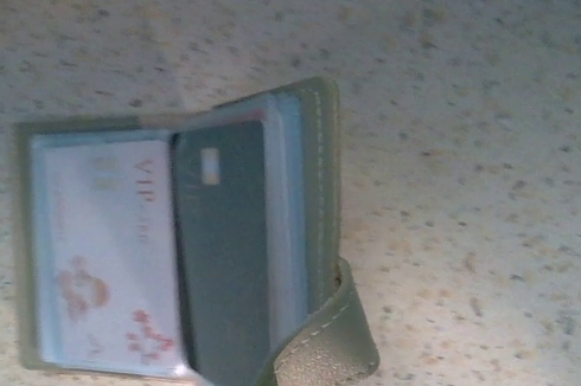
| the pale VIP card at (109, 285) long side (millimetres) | 90 |
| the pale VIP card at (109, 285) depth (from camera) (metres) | 0.181 |
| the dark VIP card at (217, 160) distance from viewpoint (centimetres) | 14.9 |
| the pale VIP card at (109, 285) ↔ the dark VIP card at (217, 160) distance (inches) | 2.7 |
